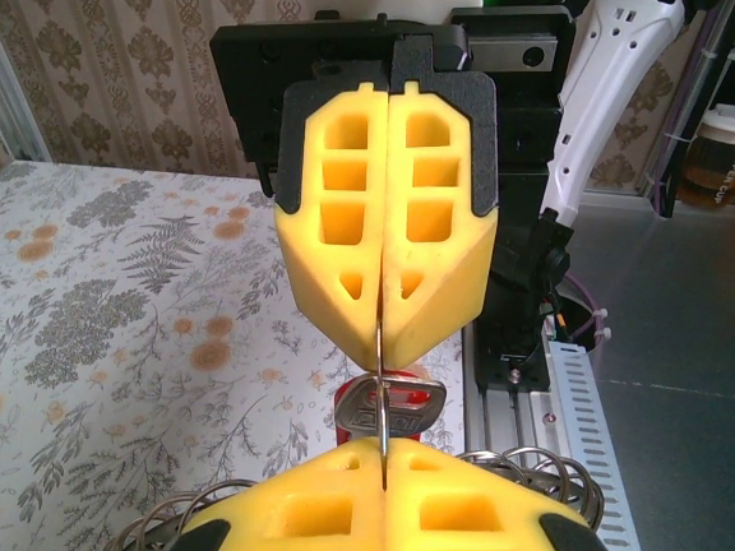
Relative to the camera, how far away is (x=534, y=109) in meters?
0.15

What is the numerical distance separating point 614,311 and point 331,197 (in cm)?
54.5

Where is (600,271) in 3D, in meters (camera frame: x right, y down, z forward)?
(0.296, -0.006, 0.625)

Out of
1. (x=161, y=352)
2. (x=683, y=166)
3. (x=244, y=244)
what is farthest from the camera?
(x=683, y=166)

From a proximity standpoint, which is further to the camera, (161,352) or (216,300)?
(216,300)

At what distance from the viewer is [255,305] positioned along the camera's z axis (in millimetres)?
563

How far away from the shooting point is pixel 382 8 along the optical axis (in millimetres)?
146

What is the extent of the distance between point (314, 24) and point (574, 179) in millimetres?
349

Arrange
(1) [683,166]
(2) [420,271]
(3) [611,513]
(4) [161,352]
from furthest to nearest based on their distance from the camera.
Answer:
(1) [683,166], (4) [161,352], (3) [611,513], (2) [420,271]

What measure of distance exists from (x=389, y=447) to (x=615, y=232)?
70.2cm

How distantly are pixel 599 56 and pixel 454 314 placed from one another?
15.10 inches

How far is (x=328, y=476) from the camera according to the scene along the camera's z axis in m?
0.07

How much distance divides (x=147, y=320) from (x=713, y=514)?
560 millimetres

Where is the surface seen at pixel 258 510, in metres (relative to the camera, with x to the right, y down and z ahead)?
(-0.015, 0.032, 0.066)

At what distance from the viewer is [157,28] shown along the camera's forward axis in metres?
0.70

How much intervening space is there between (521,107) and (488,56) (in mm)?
19

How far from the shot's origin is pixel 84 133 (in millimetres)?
833

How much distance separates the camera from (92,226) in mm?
669

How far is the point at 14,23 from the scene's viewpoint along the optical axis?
2.384 feet

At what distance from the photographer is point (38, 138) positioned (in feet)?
2.77

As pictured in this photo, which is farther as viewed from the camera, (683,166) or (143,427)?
(683,166)

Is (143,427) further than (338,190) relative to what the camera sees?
Yes

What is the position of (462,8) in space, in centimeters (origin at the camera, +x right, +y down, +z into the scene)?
(2.7, -7.7, 14.3)
